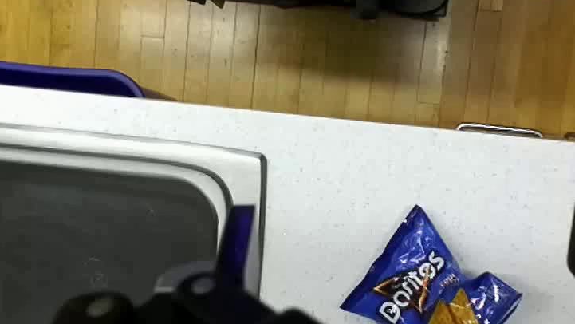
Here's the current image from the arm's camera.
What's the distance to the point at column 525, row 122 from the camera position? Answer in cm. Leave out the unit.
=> 140.4
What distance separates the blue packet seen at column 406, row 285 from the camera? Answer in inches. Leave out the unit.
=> 22.0
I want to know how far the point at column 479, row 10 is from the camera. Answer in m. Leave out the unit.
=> 1.385
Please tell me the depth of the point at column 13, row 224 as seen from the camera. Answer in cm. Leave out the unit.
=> 77.3
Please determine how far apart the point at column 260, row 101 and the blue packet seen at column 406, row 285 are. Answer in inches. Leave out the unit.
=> 37.8
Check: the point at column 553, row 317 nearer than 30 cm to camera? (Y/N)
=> N
